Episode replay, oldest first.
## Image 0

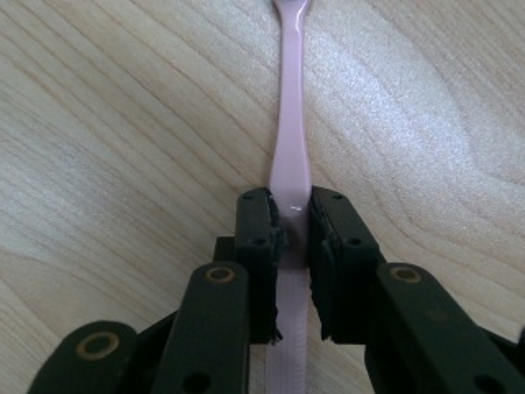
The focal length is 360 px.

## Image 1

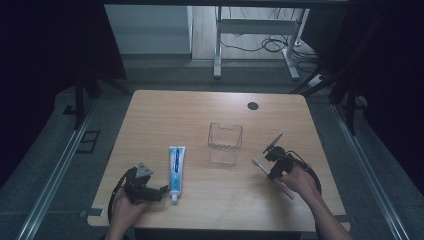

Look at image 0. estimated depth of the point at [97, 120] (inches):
4
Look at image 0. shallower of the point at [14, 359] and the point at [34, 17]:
point at [34, 17]
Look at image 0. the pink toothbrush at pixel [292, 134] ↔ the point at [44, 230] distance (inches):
3
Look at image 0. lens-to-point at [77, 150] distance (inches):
4
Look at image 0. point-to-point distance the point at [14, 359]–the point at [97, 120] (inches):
4
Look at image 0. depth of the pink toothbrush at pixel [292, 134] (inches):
4
